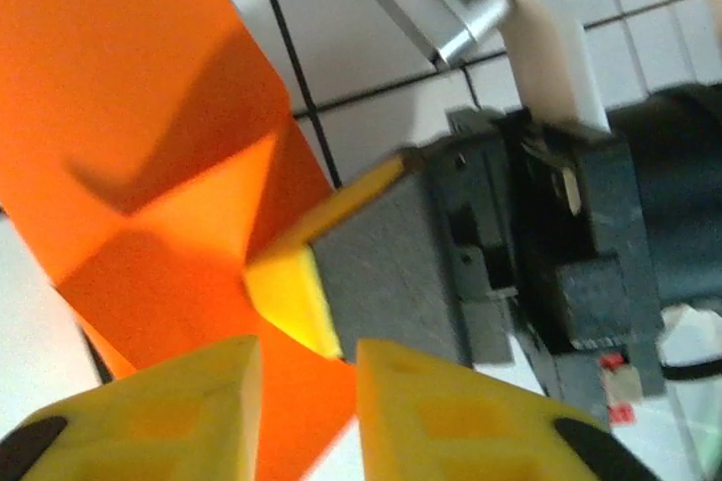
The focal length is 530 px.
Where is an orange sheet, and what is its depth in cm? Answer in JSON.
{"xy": [52, 3], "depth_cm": 15.1}
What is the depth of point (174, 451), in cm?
5.8
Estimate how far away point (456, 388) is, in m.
0.07
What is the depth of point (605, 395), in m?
0.11
